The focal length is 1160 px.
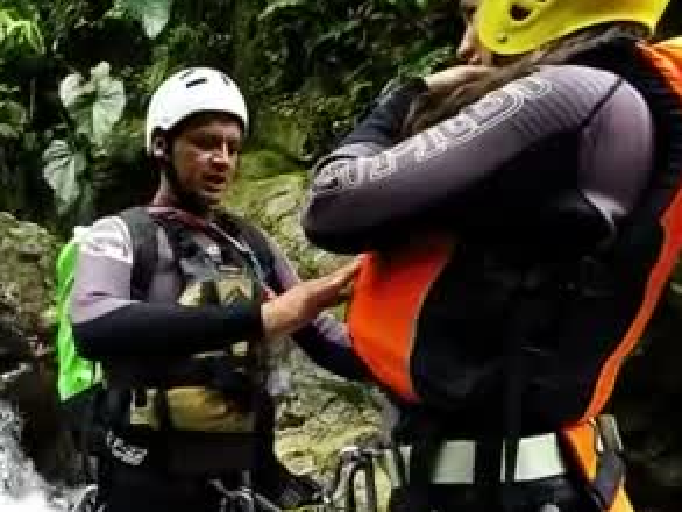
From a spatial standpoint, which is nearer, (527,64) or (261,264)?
(527,64)

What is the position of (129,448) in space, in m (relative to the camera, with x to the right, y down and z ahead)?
(-0.50, 0.45, 2.70)

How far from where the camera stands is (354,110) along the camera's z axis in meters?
6.91

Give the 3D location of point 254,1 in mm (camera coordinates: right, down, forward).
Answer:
(-598, -1767, 8038)

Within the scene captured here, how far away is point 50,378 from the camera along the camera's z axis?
23.2 ft

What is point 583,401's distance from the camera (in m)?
1.81

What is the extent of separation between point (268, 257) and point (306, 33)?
15.8ft

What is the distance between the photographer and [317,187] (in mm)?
1786

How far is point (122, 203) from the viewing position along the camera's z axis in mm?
8406

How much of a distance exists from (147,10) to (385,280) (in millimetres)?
6897

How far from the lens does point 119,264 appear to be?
8.38 ft

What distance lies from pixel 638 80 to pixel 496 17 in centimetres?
23

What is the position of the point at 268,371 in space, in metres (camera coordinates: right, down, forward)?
(-0.18, 0.29, 2.87)

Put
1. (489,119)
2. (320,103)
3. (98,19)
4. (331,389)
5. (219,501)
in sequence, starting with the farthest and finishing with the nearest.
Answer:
(98,19), (320,103), (331,389), (219,501), (489,119)

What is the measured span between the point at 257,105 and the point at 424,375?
631cm

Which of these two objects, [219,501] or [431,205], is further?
[219,501]

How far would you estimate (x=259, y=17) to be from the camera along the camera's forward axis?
25.6 feet

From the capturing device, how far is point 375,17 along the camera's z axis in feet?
22.9

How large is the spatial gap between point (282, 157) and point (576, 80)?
19.2 ft

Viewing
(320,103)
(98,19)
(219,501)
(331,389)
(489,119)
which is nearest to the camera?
(489,119)

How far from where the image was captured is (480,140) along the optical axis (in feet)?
5.39

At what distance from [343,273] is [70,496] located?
5.01 meters

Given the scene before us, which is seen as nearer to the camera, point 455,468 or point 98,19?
point 455,468
